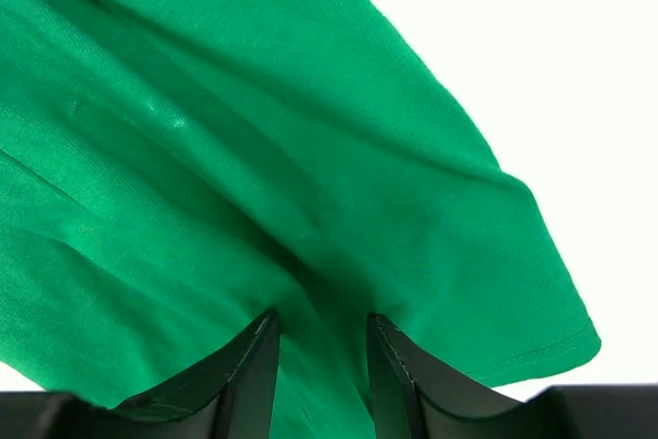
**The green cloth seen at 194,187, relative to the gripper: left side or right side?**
Left

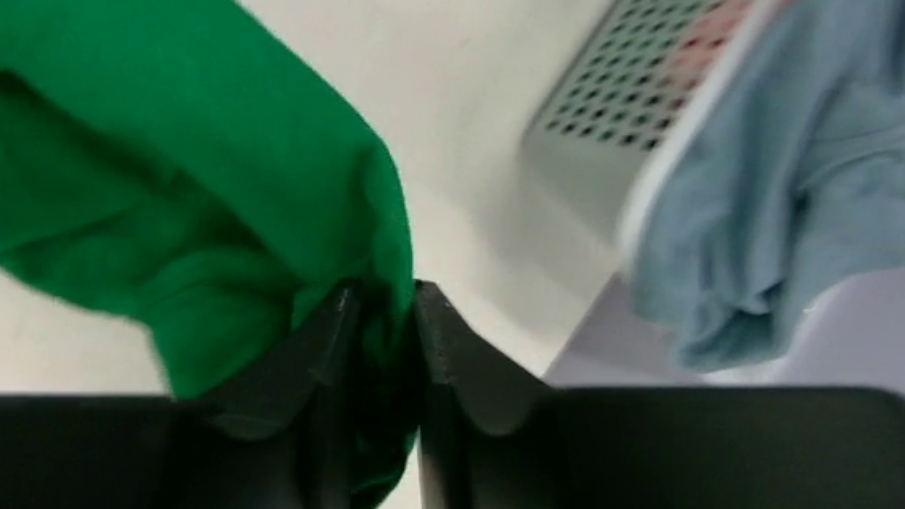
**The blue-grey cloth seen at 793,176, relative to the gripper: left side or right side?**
Right

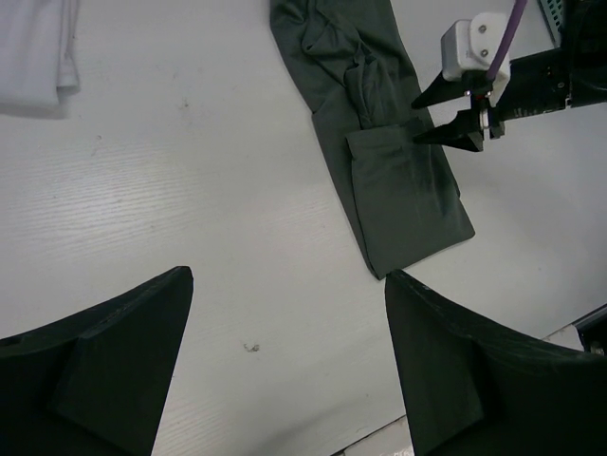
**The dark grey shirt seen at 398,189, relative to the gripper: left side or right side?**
Right

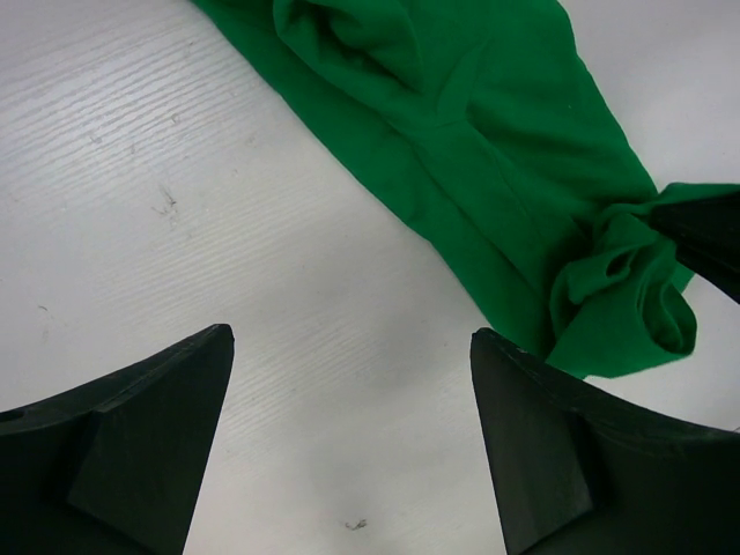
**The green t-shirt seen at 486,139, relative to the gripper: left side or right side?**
Right

